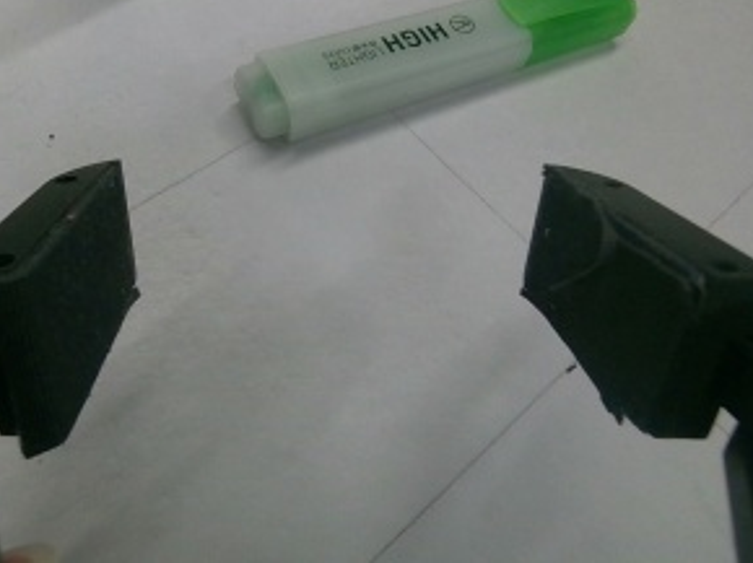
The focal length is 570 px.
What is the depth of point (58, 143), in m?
0.144
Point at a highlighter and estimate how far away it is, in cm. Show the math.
Location: (440, 50)
Edges: (425, 13), (448, 91)
Size in pixels = √((448 − 425)² + (91 − 13)²) = 81 px
Actual size ≈ 2.3 cm
Depth = focal length × actual size ÷ size in pixels = 570 × 2.3 ÷ 81 = 16.2 cm
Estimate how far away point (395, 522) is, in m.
0.110
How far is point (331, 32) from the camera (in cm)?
16.9
